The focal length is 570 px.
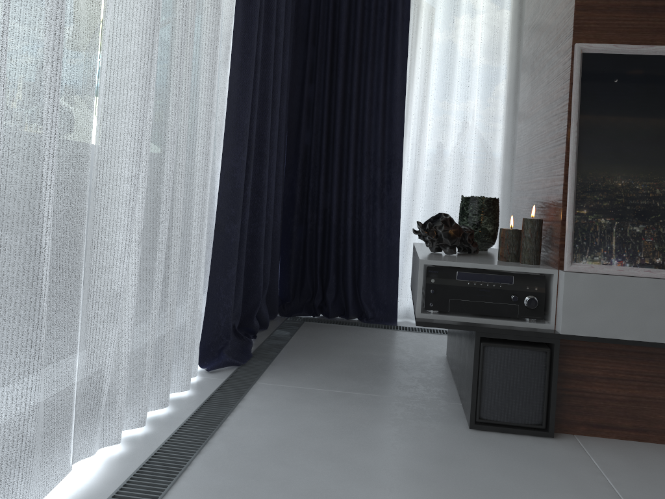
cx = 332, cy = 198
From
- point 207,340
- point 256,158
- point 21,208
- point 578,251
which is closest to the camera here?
point 21,208

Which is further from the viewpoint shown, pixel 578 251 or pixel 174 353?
pixel 174 353

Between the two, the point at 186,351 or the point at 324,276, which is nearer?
the point at 186,351

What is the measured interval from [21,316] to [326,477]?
800mm

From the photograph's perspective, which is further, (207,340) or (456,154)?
(456,154)

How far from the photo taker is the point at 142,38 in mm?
1412

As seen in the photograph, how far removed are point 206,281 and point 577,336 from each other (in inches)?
51.2

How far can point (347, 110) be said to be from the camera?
3337 mm

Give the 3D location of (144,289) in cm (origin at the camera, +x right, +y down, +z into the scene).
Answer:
(-52, 25, 160)

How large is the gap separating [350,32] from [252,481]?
2.58 meters

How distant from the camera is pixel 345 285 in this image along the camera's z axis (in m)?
3.25

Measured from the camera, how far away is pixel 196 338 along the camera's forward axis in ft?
6.72

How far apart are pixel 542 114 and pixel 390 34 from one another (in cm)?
142

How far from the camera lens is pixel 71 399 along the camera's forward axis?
1.26 meters

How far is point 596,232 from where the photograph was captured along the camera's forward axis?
1.74 metres

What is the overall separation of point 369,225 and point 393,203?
189 millimetres

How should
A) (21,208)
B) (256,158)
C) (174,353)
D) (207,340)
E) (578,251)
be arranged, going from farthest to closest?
(256,158) → (207,340) → (174,353) → (578,251) → (21,208)

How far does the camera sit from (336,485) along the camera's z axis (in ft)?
4.46

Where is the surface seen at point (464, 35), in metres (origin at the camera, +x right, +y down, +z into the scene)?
(0.76, -0.95, 3.33)

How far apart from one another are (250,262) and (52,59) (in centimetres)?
169

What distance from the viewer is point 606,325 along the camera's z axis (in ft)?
5.61

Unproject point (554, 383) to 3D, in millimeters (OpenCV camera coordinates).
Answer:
(667, 556, 1726)

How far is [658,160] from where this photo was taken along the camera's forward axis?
1.73m
